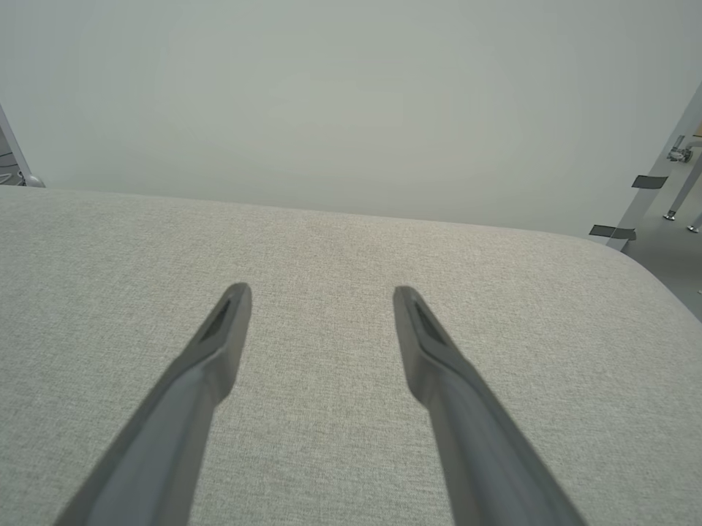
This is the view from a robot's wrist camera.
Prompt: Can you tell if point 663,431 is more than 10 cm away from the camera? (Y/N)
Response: Y.

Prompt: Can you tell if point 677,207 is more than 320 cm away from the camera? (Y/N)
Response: N.

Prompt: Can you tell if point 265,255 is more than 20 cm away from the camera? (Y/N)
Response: Y.

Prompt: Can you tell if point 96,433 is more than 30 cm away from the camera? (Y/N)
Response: N.

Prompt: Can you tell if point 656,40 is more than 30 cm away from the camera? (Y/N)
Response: Y.

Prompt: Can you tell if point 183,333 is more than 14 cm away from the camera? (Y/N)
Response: Y.

